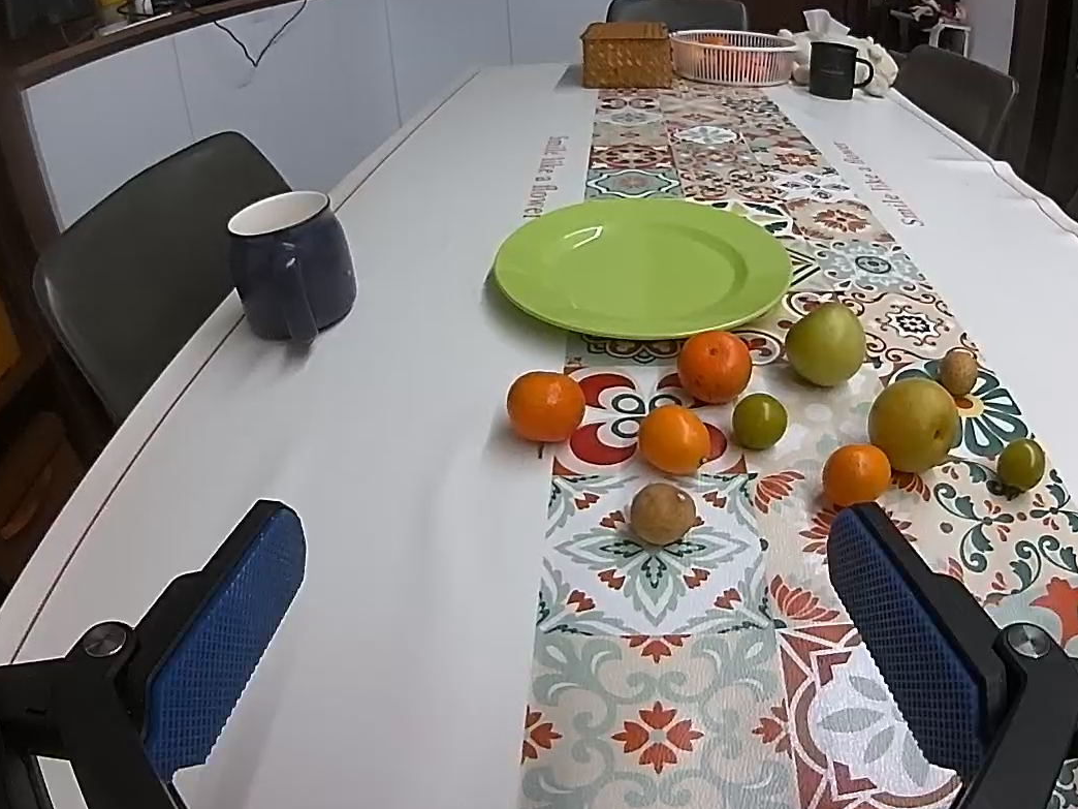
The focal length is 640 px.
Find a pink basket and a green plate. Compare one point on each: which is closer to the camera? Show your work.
Pink basket: at (702, 55), depth ≈ 108.5 cm
Green plate: at (638, 270), depth ≈ 48.5 cm
Comparison: 48.5 < 108.5
Answer: green plate
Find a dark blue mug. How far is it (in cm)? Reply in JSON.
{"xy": [289, 251], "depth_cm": 39.5}
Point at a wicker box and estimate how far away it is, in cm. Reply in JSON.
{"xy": [622, 51], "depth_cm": 103.4}
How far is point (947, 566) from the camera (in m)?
0.24
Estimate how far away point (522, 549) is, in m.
0.28
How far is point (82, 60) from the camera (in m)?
0.73
